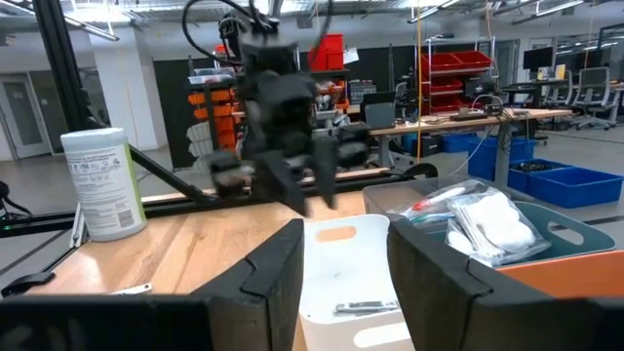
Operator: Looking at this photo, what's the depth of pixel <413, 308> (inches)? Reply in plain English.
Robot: Roughly 3.2 inches.
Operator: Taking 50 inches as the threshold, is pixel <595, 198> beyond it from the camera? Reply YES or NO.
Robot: YES
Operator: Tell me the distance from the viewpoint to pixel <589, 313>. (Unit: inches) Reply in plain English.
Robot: 1.4 inches or so.
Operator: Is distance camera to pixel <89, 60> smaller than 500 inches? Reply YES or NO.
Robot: YES
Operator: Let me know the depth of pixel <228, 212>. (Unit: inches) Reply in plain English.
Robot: About 30.5 inches from the camera.
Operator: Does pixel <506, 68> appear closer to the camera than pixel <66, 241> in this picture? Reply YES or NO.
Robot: NO
